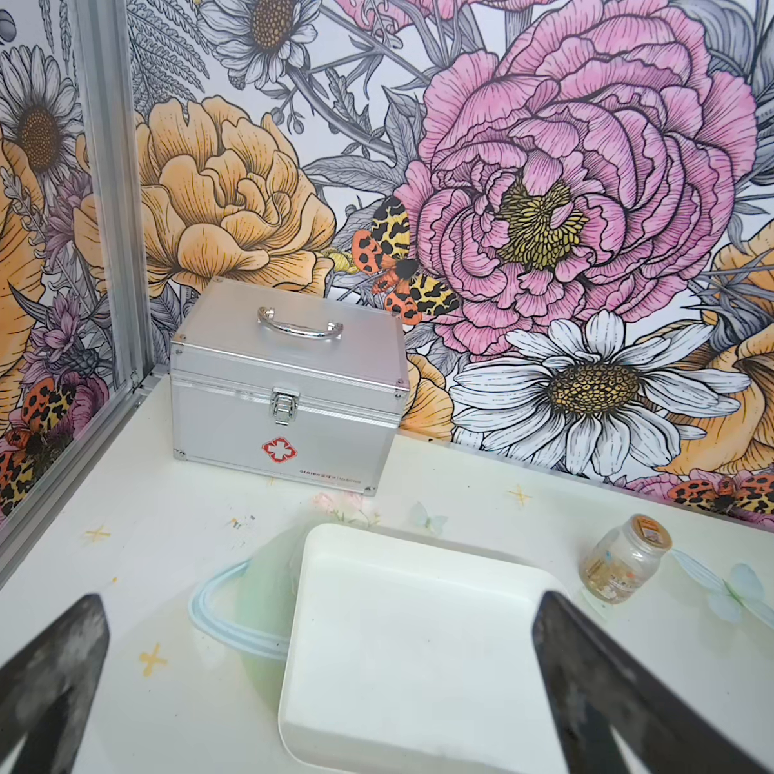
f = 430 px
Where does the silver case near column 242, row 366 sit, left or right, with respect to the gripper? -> My answer: left.
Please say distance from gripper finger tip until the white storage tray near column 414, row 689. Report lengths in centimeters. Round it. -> roughly 37 cm
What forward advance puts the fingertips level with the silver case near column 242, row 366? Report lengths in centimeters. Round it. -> 34 cm along the approach axis.
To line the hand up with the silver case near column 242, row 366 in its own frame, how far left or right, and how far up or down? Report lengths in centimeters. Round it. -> To line the gripper up with the silver case near column 242, row 366 in its own frame, it should move 9 cm left and 11 cm down.
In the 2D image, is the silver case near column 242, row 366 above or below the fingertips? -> The silver case near column 242, row 366 appears above the fingertips in the 2D image.
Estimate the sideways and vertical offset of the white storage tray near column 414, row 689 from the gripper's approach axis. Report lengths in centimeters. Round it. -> It's 8 cm right and 32 cm down in the gripper's frame.
